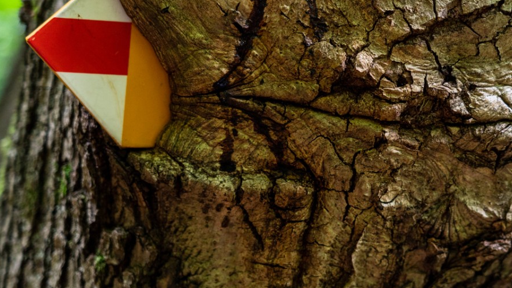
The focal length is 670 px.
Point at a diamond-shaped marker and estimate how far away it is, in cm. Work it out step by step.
Location: (107, 64)
Opposite edges: (67, 2), (155, 140)
Size in the image = √((155 − 67)² + (140 − 2)²) = 164 px
Actual size ≈ 9.5 cm
Depth = focal length × actual size / size in the image = 670 × 9.5 / 164 = 38.8 cm
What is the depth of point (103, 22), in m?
0.383
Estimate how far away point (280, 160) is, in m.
0.385
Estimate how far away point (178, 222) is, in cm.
39.7
